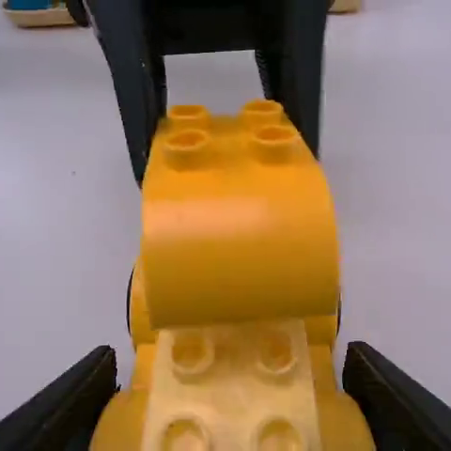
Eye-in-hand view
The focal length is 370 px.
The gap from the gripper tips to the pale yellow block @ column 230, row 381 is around 3.5 centimeters.
